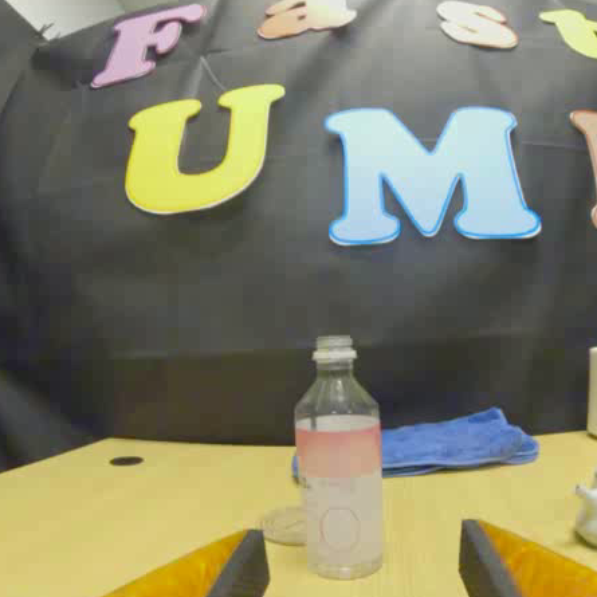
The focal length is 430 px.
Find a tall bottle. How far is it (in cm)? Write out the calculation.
Pixel: (334, 409)
Edge pixels: (298, 459), (379, 454)
Size in pixels = √((379 - 298)² + (459 - 454)²) = 81 px
Real size ≈ 6.0 cm
Distance from the camera = focal length × real size / size in pixels = 430 × 6.0 / 81 = 31.9 cm
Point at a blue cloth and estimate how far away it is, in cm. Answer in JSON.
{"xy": [478, 440], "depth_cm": 61.7}
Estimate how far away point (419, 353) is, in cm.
73.1
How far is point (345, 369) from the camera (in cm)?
32.1
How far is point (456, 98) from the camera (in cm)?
73.6
